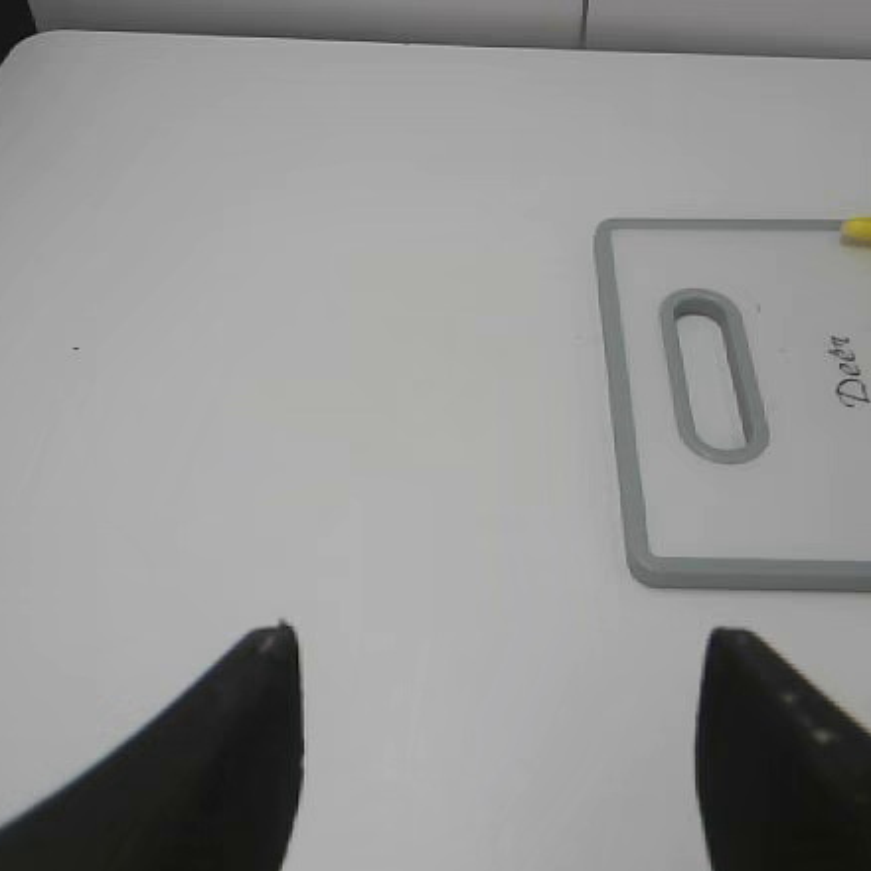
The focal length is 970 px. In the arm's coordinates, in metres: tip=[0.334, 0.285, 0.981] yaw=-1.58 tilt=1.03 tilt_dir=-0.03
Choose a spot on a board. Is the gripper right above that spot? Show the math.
Board: pixel (791, 516)
Where the gripper would land: below the image
Error right in the image ≈ 0.134 m
Error up in the image ≈ 0.181 m
Image right, in the arm's axes = (cos(yaw), sin(yaw)) = (cos(-1.58), sin(-1.58)) = (-0.009, -1.000)
Image up, in the arm's axes = (-sin(yaw), cos(yaw)) = (1.000, -0.009)
Move = error right × image right + error up × image up = 0.134 × (-0.009, -1.000) + 0.181 × (1.000, -0.009) = (0.180, -0.136) m
Goal = tip + move = (0.334, 0.285) + (0.180, -0.136) = (0.514, 0.149) m
Distance to move = √(0.180² + (-0.136)²) = 0.226 m
Lined up (within 0.02 m)? 0.226 ≥ 0.02, so no
